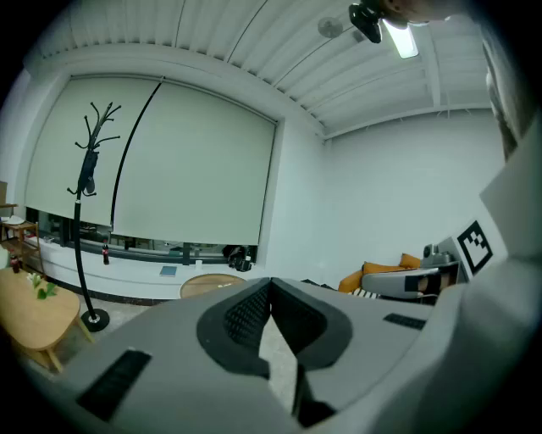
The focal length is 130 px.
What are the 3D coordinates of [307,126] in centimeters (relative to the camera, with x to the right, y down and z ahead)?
(62.3, -155.8, 189.2)

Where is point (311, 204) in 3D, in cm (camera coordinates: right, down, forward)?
(64.3, -20.3, 202.0)

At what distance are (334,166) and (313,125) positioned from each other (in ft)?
2.650

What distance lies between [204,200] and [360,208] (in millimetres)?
2105

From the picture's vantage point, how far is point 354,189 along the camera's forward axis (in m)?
1.775

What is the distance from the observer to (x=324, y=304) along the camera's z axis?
63 millimetres

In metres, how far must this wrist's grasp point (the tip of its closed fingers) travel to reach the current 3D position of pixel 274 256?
1.643

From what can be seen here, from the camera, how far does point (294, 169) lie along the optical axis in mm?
1787

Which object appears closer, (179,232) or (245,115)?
(179,232)

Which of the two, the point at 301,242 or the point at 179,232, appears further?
the point at 301,242

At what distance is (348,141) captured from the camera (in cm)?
186.2

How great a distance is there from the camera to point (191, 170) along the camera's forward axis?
1236 mm

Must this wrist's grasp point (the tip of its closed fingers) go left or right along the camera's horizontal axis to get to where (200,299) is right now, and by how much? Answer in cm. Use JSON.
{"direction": "left", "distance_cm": 5.4}

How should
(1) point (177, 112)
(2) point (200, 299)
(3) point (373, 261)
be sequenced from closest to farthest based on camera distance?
(2) point (200, 299), (1) point (177, 112), (3) point (373, 261)

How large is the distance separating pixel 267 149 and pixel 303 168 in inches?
24.60

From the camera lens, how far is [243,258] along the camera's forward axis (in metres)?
1.502

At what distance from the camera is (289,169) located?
1733mm

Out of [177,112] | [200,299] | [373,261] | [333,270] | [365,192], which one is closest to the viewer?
[200,299]

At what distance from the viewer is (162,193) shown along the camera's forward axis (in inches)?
42.68

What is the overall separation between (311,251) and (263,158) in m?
1.658

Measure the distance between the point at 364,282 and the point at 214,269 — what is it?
155.4 centimetres

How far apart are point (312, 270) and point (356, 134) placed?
2539 mm

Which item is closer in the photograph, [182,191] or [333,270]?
[182,191]

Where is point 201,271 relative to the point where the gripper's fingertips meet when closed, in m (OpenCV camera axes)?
(-0.783, 0.547, 1.135)

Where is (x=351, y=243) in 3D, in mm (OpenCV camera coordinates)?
(1210, 401, 1728)

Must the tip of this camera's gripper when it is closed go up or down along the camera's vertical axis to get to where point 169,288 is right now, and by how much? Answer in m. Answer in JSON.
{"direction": "down", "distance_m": 0.666}

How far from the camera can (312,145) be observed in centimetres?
201.7
